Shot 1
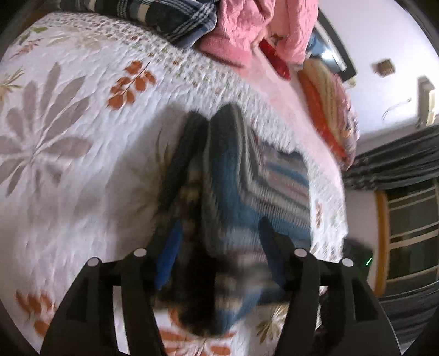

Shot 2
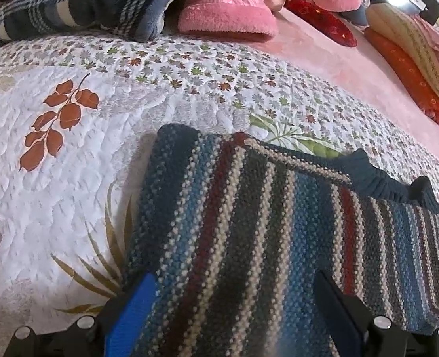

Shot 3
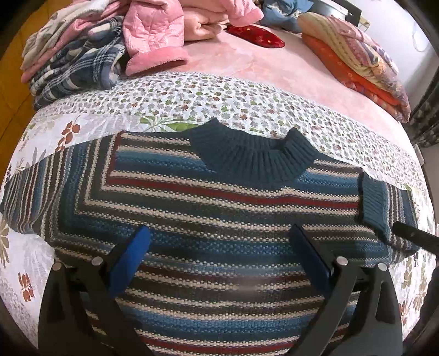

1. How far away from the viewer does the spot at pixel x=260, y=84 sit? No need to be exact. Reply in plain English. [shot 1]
The range from the camera to the spot at pixel x=260, y=84 is 0.45 m.
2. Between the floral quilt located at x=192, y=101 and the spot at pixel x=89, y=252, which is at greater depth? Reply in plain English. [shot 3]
Of the floral quilt located at x=192, y=101 and the spot at pixel x=89, y=252, the one farther from the camera is the floral quilt located at x=192, y=101.
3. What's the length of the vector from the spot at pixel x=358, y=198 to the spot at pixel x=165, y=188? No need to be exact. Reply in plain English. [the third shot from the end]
The spot at pixel x=165, y=188 lies at a distance from the spot at pixel x=358, y=198 of about 2.88 m.
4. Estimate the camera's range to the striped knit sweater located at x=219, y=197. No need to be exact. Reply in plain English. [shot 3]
Relative to the camera, the striped knit sweater located at x=219, y=197 sits at a depth of 0.20 m.
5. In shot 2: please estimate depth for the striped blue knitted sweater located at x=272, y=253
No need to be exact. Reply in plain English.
The estimated depth of the striped blue knitted sweater located at x=272, y=253 from the camera is 0.15 m.
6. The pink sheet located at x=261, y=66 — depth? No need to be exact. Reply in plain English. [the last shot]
From where the picture was taken, the pink sheet located at x=261, y=66 is about 0.38 m away.
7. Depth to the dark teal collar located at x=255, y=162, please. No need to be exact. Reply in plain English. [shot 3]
Seen from the camera, the dark teal collar located at x=255, y=162 lies at a depth of 0.22 m.
